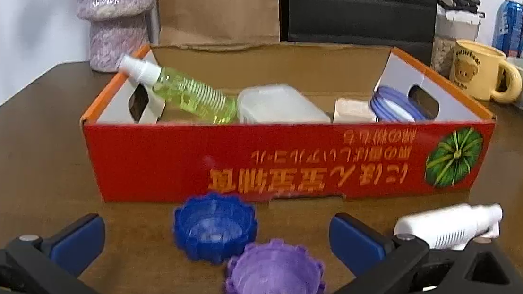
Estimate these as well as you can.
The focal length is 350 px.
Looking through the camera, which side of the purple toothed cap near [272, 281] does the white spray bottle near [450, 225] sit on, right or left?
right

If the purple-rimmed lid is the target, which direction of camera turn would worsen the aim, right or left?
left

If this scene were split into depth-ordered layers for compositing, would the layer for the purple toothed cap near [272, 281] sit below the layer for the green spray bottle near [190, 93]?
no

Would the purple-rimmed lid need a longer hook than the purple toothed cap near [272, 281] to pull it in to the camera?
yes

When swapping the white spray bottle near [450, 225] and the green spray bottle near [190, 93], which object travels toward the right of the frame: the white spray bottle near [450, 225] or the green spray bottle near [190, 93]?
the green spray bottle

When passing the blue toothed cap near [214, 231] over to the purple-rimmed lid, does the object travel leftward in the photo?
no

